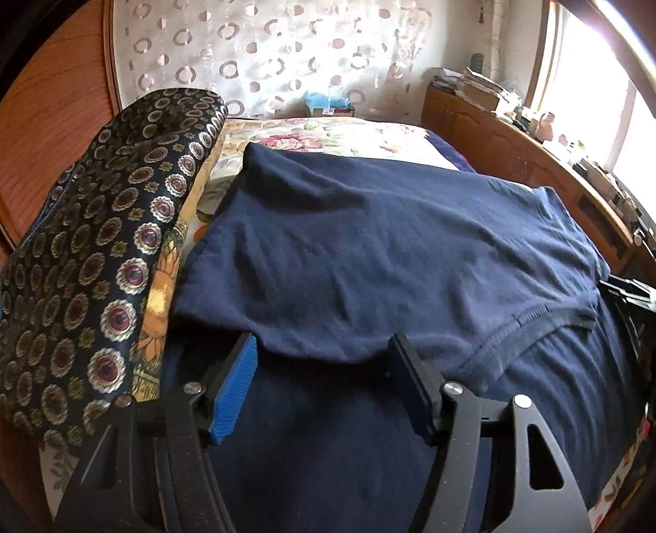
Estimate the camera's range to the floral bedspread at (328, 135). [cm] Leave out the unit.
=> 96.2
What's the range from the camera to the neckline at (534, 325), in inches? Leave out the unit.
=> 5.4
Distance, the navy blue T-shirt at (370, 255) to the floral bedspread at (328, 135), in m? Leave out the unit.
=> 0.969
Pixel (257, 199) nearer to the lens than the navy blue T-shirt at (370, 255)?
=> no
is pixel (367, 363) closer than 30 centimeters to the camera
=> yes
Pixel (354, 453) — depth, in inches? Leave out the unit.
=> 3.5
